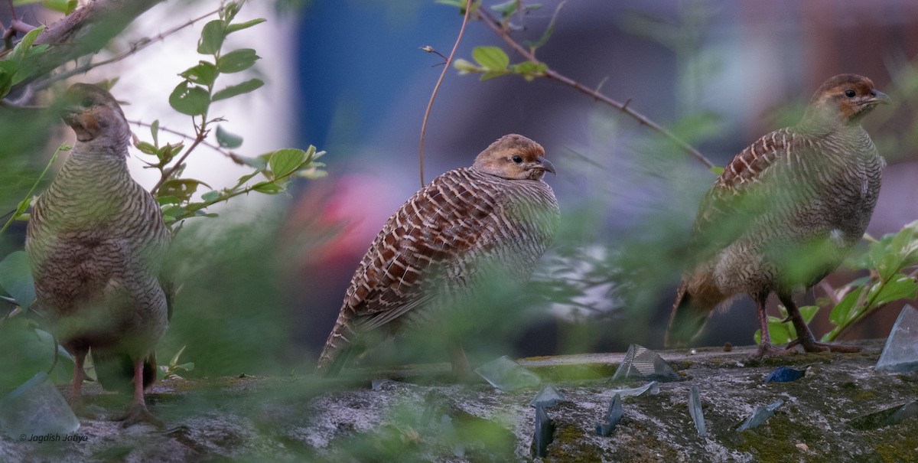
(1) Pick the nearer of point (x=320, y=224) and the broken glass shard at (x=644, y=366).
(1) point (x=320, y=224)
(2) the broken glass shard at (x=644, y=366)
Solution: 1
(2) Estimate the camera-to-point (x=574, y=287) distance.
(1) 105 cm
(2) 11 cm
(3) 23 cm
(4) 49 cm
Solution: 4
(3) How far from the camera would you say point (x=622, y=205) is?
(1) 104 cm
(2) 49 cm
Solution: 2
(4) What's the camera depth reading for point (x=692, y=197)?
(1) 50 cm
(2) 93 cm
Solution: 1
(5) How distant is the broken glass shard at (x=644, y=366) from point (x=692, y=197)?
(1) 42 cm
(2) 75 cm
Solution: 1
